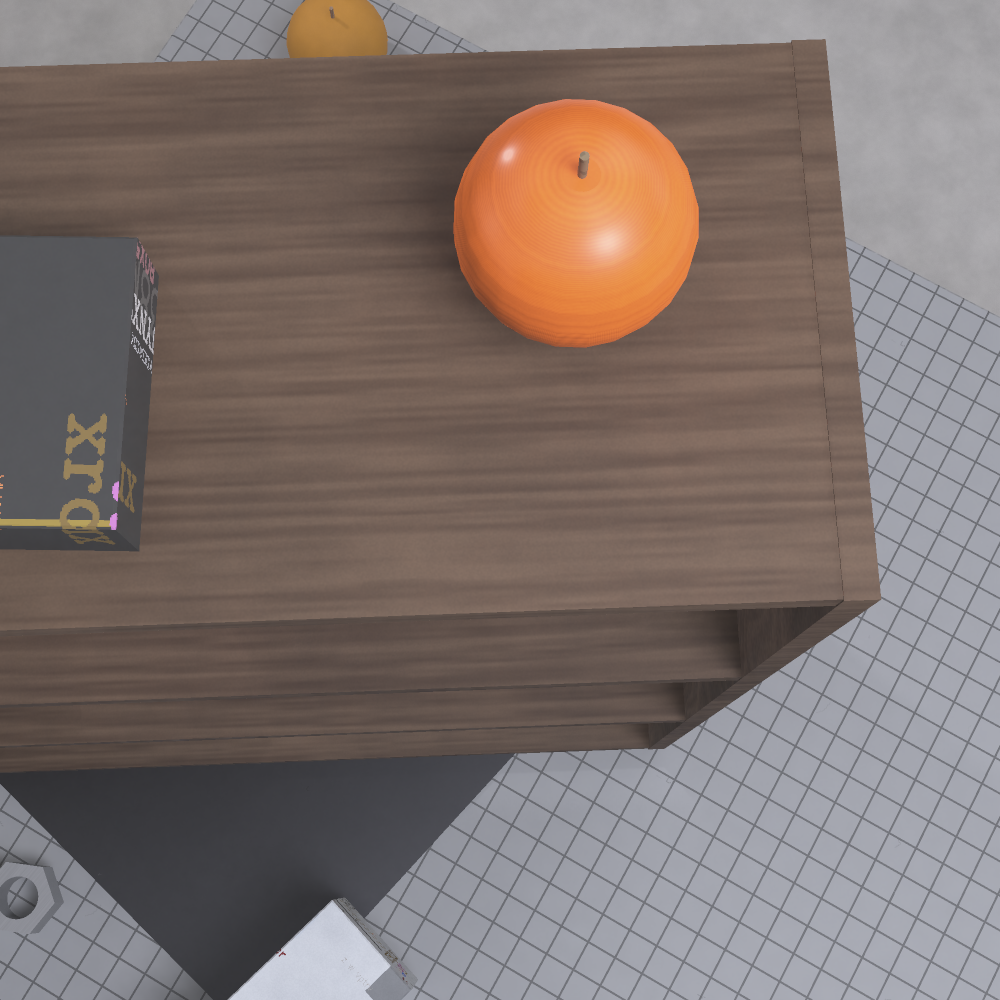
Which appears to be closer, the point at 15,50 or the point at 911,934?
the point at 911,934

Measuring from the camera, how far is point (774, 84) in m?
0.454

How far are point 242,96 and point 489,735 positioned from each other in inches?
21.42

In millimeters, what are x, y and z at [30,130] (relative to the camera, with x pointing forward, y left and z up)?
(449, 139, 110)

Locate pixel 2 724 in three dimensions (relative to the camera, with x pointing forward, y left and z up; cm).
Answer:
(75.0, 24.7, -11.1)

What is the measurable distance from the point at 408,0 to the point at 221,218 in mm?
1587

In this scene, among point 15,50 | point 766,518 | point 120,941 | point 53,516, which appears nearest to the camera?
point 53,516

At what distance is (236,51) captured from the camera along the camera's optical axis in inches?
41.04

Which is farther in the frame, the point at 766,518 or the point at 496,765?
the point at 496,765

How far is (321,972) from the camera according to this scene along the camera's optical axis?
0.822 m

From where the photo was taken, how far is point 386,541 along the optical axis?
16.53 inches

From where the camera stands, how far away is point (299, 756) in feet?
3.013

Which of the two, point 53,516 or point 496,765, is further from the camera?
point 496,765

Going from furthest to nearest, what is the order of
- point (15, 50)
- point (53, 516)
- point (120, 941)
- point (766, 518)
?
point (15, 50) → point (120, 941) → point (766, 518) → point (53, 516)

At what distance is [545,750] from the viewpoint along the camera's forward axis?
3.020 feet

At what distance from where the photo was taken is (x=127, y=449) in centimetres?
40.3

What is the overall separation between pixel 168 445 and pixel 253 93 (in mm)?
111

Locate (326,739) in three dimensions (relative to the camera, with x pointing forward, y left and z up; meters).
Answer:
(0.921, 0.106, -0.146)

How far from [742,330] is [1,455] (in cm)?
20.7

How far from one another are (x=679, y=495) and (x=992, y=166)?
1.615 meters

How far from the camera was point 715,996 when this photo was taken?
2.943ft

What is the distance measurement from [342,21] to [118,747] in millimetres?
482

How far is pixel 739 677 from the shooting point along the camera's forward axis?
58.6cm
